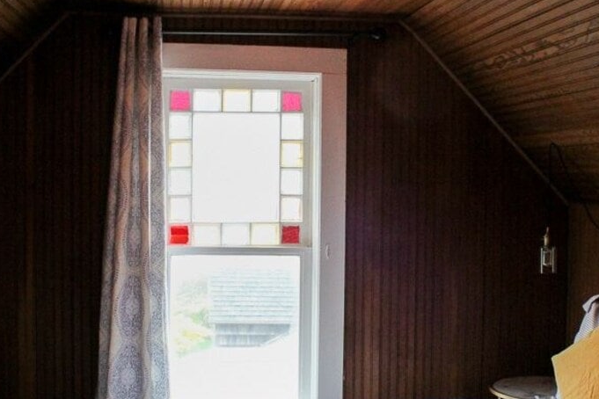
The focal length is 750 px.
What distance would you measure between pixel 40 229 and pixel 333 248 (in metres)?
1.36

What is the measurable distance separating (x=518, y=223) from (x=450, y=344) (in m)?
0.69

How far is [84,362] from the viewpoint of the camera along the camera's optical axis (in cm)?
347

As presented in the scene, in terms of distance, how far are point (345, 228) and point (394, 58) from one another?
2.82 feet

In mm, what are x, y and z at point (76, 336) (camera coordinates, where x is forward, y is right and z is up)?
(3465, -1027, -630)

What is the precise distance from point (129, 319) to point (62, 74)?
1.16 metres

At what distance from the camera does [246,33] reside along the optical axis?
3.52 metres

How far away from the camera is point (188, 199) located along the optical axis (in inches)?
144

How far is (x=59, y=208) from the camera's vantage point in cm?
346

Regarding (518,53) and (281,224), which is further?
(281,224)

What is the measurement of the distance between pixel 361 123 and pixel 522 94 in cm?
76

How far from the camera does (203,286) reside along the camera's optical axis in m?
3.64

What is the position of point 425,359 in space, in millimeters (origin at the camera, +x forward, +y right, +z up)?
(3680, 622, -790)

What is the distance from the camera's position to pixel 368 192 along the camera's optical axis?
11.9 feet

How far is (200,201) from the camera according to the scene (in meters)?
3.65

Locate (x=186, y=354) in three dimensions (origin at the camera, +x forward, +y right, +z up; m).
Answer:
(3.62, -0.55, -0.75)

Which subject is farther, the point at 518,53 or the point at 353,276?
the point at 353,276

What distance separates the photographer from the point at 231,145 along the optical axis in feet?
12.0

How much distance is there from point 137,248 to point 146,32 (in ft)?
3.17

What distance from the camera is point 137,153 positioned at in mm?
3376
